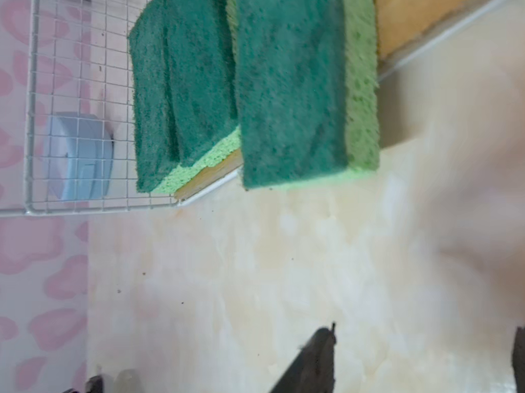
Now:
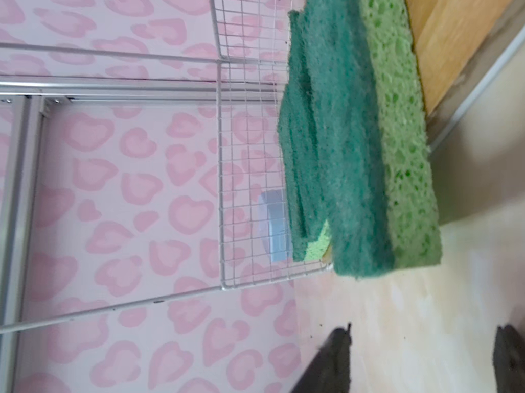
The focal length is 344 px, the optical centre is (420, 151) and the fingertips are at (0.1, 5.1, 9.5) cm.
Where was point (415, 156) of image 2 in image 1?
[367, 87]
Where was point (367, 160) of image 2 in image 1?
[335, 79]
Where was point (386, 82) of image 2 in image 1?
[353, 20]
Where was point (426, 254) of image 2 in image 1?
[368, 163]
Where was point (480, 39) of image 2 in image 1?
[444, 12]
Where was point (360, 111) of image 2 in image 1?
[332, 37]
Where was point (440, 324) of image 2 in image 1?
[343, 239]
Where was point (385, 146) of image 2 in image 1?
[348, 72]
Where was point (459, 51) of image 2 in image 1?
[423, 15]
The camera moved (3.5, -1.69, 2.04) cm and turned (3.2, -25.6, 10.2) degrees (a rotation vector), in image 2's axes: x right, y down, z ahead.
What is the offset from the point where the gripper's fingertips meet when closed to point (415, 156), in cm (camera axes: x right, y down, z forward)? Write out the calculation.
Same point in image 1: (367, 87)
Lens distortion: small
Corrected for the turn = (367, 87) rotated by (-3.2, 25.6, -10.2) degrees = (514, 102)
Disparity in x = 514 - 415 = 99 px
Pixels from centre = 514 - 420 = 94 px
Depth = (focal length × move right - pixels from centre × move ahead) / disparity = (344 × 3.5 - 94 × 2.04) / 99 = (1204 - 191.76) / 99 = 1012.24 / 99 = 10.2 cm
Right of the camera = (x - centre x) × depth / focal length = (415 - 420) × 10.2 / 344 = -0.1 cm
Down from the camera = (y - centre y) × depth / focal length = (156 - 151) × 10.2 / 344 = 0.1 cm
Offset = (right, down, depth) - fingertips = (-0.1, 0.1, 10.2) - (0.1, 5.1, 9.5) = (-0.2, -5.0, 0.7) cm
Is that point where the fingertips would close? no
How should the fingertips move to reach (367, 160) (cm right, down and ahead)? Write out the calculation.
Same point in image 1: (335, 79)
Lens distortion: small
Corrected for the turn = (335, 79) rotated by (-3.2, 25.6, -10.2) degrees = (481, 102)
Disparity in x = 481 - 367 = 114 px
Pixels from centre = 481 - 420 = 61 px
Depth = (focal length × move right - pixels from centre × move ahead) / disparity = (344 × 3.5 - 61 × 2.04) / 114 = (1204 - 124.44) / 114 = 1079.56 / 114 = 9.5 cm
Right of the camera = (x - centre x) × depth / focal length = (367 - 420) × 9.5 / 344 = -1.5 cm
Down from the camera = (y - centre y) × depth / focal length = (160 - 151) × 9.5 / 344 = 0.2 cm
Offset = (right, down, depth) - fingertips = (-1.5, 0.2, 9.5) - (0.1, 5.1, 9.5) = (-1.6, -4.9, 0.0) cm
Is that point where the fingertips would close? no
